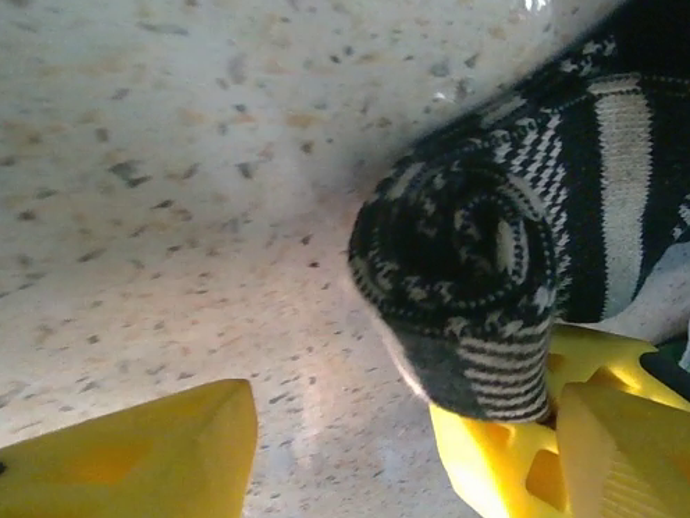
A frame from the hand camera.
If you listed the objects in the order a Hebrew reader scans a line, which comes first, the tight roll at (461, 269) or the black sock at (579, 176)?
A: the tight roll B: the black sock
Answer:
B
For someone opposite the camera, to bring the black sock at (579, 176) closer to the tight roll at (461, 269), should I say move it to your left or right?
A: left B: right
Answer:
B
